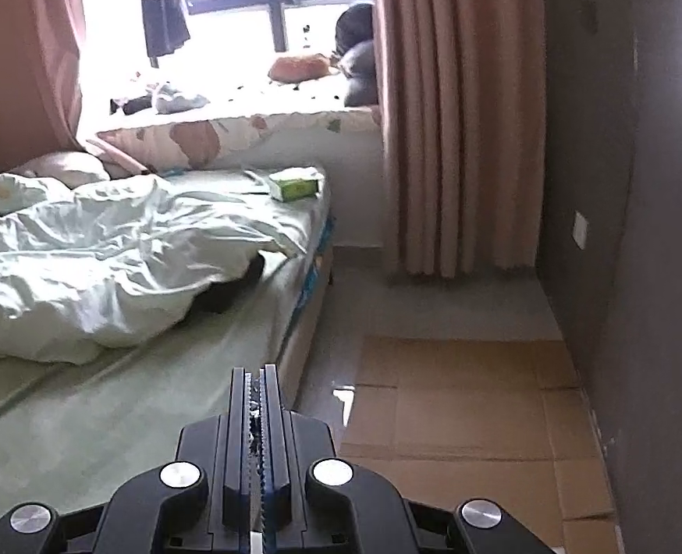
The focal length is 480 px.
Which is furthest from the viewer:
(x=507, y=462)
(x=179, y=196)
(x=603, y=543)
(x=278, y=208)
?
(x=278, y=208)

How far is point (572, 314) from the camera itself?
4.673 ft

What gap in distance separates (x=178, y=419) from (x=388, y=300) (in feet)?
3.974

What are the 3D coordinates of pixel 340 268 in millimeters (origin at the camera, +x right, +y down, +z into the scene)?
(-1, -37, 2006)

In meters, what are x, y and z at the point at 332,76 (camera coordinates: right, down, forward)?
(-0.014, -1.013, 2.295)

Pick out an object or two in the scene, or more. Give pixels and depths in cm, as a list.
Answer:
- rumpled duvet (30,282): 81.9 cm

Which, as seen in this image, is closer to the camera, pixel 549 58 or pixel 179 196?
pixel 179 196

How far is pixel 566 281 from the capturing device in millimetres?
1479

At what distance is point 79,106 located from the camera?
1689 mm

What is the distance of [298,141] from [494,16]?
0.876 m

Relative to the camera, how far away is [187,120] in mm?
1813

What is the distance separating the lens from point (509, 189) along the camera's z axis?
5.434ft

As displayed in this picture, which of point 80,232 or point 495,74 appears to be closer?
point 80,232

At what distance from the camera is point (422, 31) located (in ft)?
4.619

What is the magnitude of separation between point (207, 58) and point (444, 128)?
1.676m

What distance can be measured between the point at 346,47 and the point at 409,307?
1.100m

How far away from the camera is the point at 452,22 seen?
1395 mm

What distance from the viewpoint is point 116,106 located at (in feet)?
7.437
